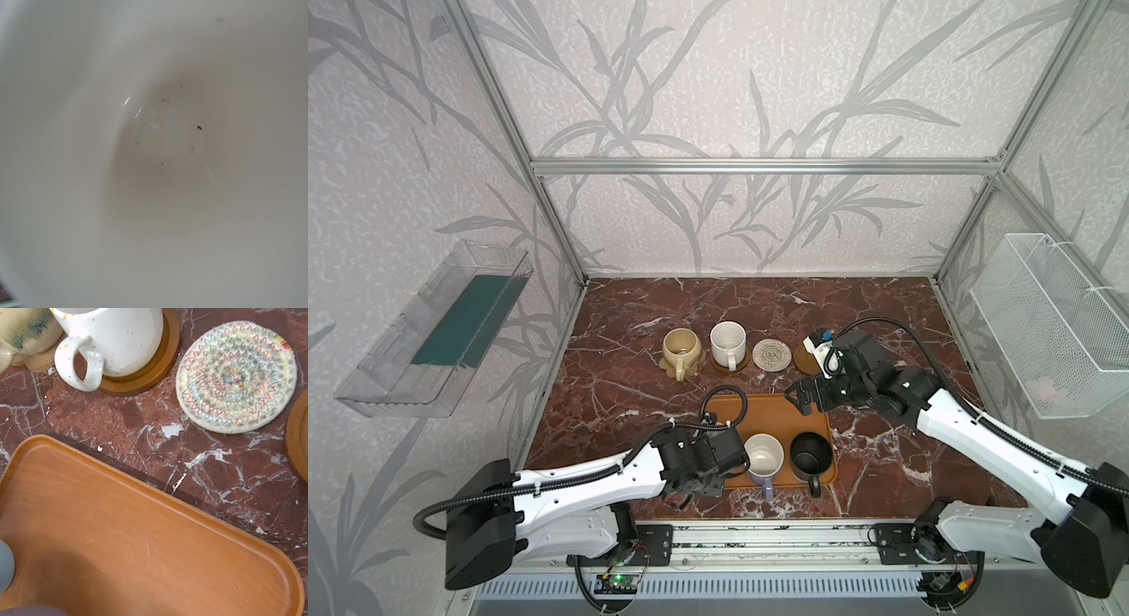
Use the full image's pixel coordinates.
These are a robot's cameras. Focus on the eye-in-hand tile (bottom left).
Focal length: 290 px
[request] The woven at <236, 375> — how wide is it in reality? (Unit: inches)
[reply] About 4.2 in
